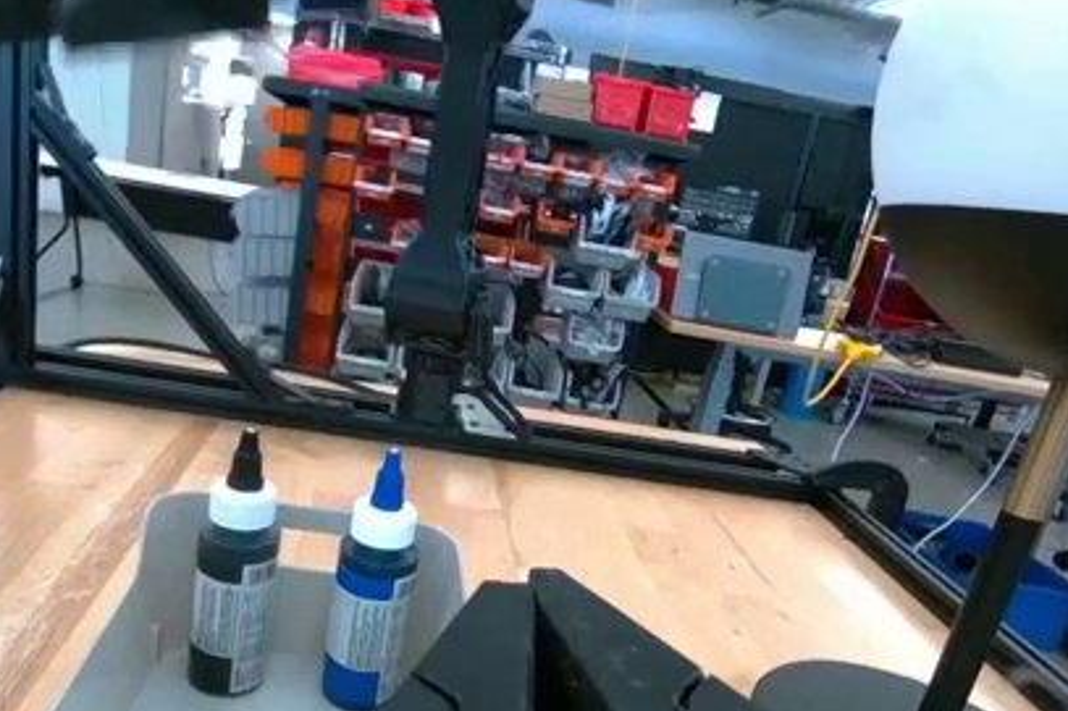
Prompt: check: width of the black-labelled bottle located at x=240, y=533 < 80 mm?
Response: yes

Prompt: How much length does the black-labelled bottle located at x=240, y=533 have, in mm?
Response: 119

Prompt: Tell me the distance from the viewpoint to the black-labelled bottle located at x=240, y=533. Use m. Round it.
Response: 0.35

